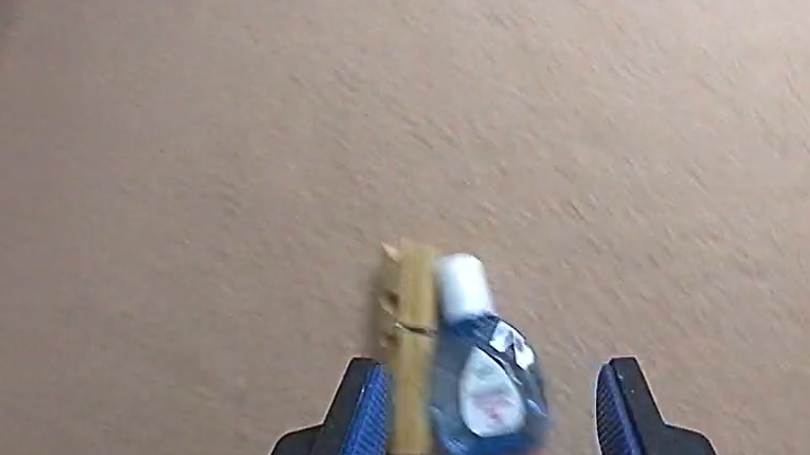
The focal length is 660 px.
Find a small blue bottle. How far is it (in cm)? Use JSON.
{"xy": [485, 378], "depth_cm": 16.4}
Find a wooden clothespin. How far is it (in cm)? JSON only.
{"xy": [409, 268], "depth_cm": 18.0}
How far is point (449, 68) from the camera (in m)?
0.206
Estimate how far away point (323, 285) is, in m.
0.193
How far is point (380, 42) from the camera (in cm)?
21.3
